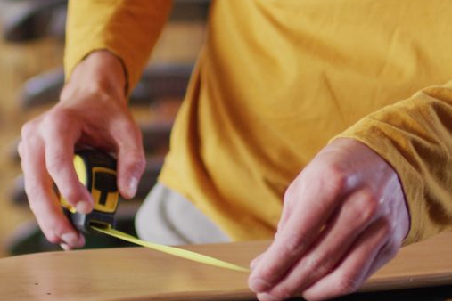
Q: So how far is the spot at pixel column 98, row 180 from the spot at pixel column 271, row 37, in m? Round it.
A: around 0.3 meters
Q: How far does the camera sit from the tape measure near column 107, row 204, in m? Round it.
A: around 1.4 meters
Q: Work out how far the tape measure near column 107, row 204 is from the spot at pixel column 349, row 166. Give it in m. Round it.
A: around 0.4 meters
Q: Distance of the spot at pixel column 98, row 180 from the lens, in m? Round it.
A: around 1.4 meters
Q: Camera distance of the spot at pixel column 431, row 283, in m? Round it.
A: around 1.3 meters
